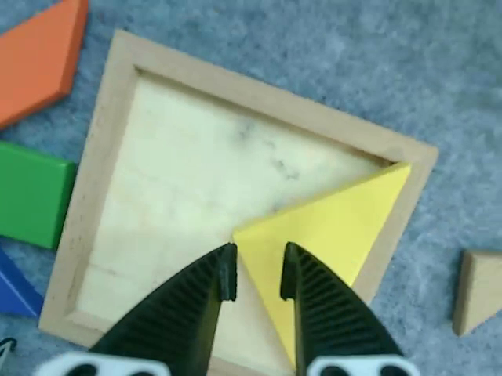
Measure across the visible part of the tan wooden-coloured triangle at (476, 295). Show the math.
Physical size: about 3.0 cm
Edge pixels: (476, 249), (476, 326)
Size in the image = 326 - 249 = 77 px
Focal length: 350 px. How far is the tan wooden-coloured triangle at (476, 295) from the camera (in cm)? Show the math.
Depth = focal length * physical size / size in the image = 350 * 3.0 / 77 = 13.6 cm
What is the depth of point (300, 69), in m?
0.13
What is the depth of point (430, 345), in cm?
14.5
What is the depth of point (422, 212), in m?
0.14
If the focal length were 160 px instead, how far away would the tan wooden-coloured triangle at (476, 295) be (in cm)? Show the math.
Depth = focal length * physical size / size in the image = 160 * 3.0 / 77 = 6.2 cm
